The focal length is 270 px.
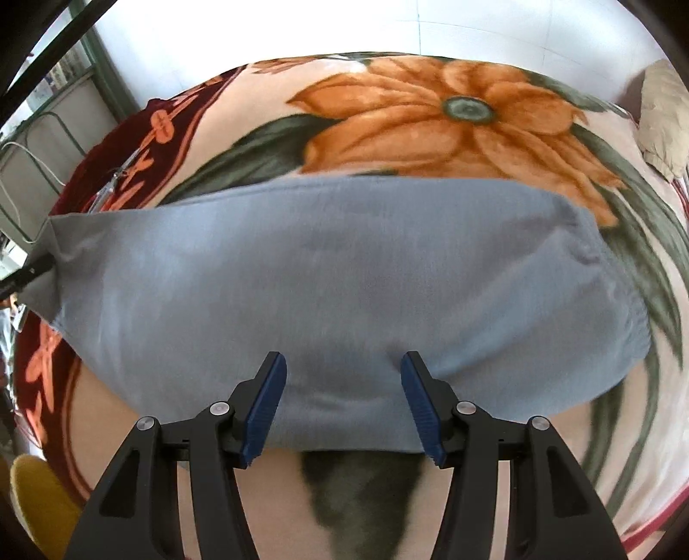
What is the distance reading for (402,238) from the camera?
0.540ft

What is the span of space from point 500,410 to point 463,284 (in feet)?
0.238

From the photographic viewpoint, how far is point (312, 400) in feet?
0.429

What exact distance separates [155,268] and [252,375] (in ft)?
0.485

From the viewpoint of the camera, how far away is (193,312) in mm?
167

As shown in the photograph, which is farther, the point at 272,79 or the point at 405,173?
the point at 272,79

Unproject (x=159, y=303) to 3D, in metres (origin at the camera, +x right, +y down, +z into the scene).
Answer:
(-0.147, 0.011, 0.175)

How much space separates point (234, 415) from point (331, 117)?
1.139 feet

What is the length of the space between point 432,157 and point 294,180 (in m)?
0.136

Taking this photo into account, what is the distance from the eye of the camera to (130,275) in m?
0.198

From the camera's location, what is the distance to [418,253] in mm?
157

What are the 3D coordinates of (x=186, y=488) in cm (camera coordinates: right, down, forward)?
(-9.9, 12.4, 10.8)

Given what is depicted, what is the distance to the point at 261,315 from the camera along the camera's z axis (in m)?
0.159

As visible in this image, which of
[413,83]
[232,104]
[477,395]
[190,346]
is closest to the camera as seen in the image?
[477,395]

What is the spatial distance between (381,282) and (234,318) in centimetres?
9.5

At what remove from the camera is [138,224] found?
0.231 metres

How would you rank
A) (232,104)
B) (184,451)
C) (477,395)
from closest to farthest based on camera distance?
(184,451) < (477,395) < (232,104)

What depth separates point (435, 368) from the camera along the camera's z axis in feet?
0.414

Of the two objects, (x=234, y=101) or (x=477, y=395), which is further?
(x=234, y=101)

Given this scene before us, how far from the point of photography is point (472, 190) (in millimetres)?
167

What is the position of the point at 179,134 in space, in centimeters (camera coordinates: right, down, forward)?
(-29.9, -28.1, 35.1)

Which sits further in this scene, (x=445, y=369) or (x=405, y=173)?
(x=405, y=173)

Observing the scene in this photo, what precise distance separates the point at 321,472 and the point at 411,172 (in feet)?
0.765
